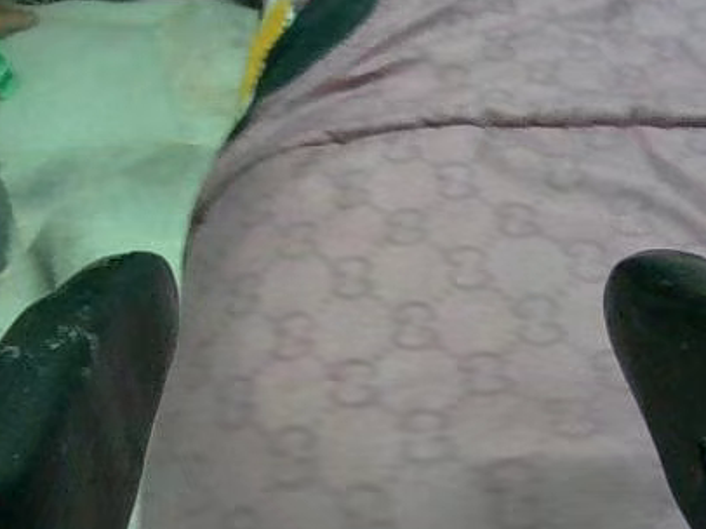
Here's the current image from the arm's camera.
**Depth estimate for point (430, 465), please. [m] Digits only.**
0.165

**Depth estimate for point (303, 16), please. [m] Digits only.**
0.352

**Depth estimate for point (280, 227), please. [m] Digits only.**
0.231

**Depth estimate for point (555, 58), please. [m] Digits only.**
0.271

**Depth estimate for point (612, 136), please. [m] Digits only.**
0.234

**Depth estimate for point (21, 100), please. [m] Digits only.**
0.942

